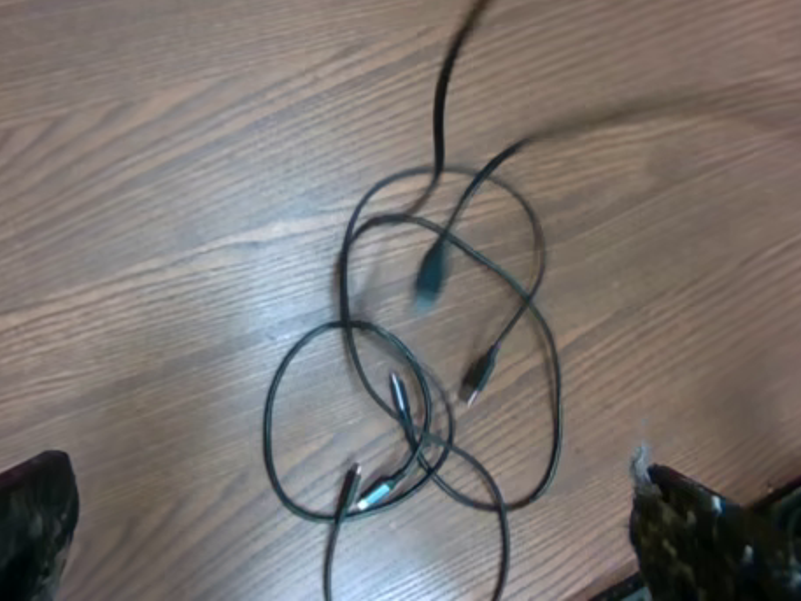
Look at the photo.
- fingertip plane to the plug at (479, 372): 30.9 centimeters.
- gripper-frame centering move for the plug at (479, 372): Right 9.3 centimeters / down 19.0 centimeters.
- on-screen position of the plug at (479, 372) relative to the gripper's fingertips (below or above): Above.
